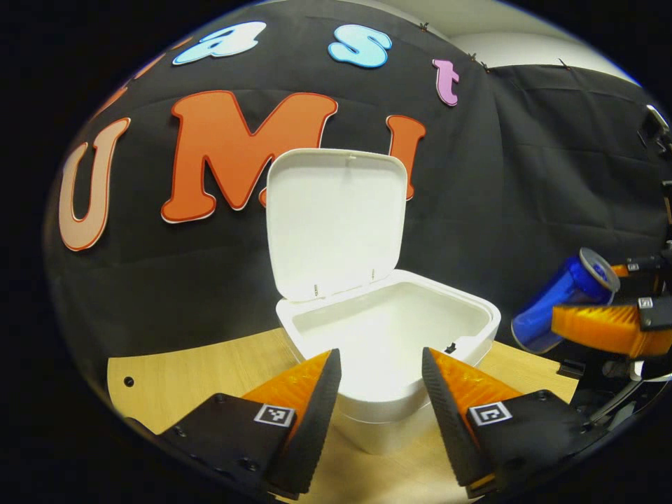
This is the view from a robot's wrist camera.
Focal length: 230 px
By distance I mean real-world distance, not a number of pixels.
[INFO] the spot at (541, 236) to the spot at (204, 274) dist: 0.905 metres.
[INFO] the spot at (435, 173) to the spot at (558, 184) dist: 0.436 metres.
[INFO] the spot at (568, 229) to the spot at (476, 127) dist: 0.546 metres.
